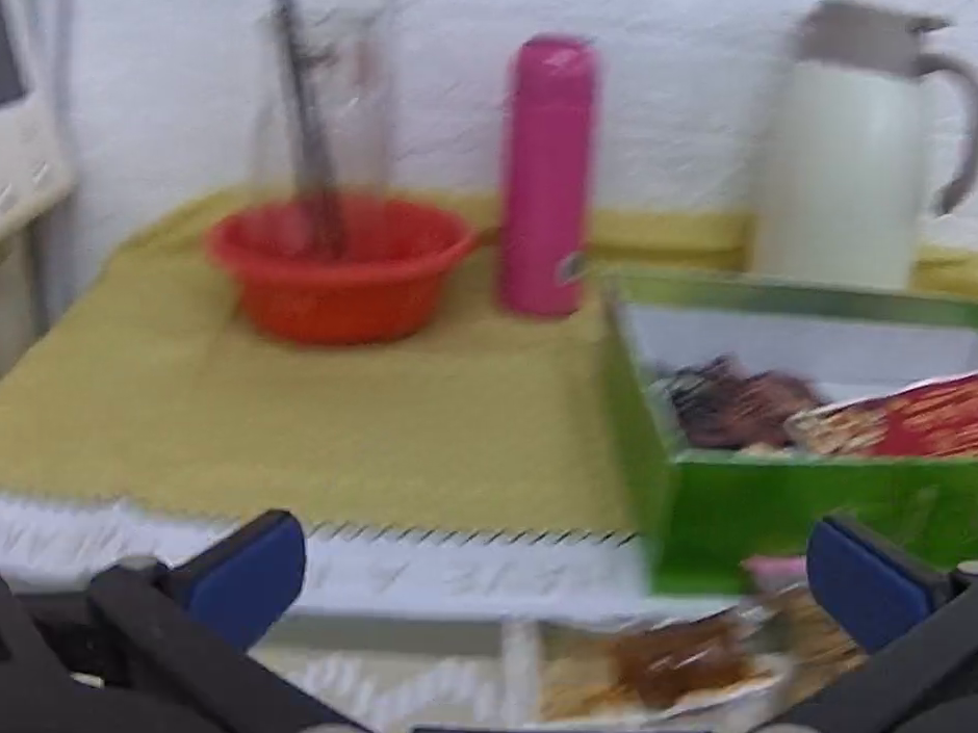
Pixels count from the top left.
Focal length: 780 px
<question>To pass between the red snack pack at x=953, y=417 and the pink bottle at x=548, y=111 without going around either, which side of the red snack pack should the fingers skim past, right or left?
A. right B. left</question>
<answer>B</answer>
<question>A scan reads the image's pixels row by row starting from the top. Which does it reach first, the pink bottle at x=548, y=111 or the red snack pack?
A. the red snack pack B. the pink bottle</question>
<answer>B</answer>
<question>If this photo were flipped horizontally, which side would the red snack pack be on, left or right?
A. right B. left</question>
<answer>B</answer>
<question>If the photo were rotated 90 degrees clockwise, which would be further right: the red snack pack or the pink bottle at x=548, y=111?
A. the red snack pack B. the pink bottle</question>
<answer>B</answer>
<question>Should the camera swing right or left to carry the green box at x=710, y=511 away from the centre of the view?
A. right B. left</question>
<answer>B</answer>
